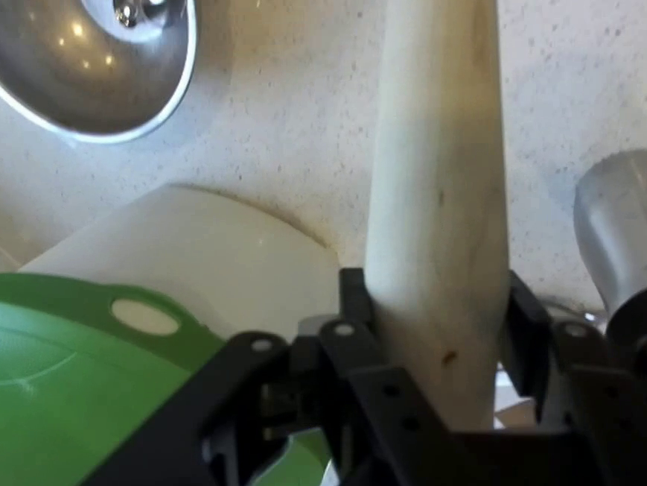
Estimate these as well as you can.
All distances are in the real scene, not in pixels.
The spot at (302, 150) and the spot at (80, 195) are 253 millimeters apart.
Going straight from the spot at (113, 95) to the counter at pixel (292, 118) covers 148 millimeters.
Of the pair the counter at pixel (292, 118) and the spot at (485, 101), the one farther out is the counter at pixel (292, 118).
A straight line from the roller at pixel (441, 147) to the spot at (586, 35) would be 277 millimeters long.
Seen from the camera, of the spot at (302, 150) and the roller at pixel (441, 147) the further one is the spot at (302, 150).
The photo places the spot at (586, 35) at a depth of 362 millimeters.
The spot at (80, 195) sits 561 millimeters from the camera.
